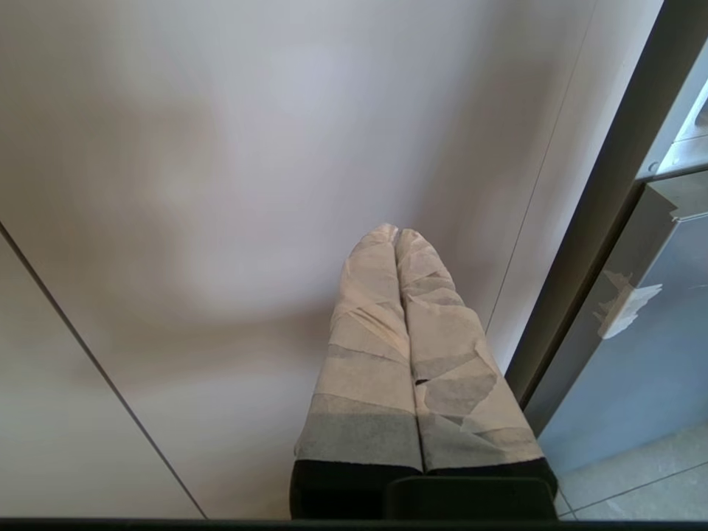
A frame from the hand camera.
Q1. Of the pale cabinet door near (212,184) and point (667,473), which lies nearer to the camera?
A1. pale cabinet door near (212,184)

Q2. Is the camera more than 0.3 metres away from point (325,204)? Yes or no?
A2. Yes.

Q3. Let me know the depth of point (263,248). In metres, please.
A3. 0.442

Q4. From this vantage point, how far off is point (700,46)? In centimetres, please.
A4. 41.6

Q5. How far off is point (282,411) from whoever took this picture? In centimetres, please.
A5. 67.1

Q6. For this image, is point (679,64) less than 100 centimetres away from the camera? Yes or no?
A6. Yes.

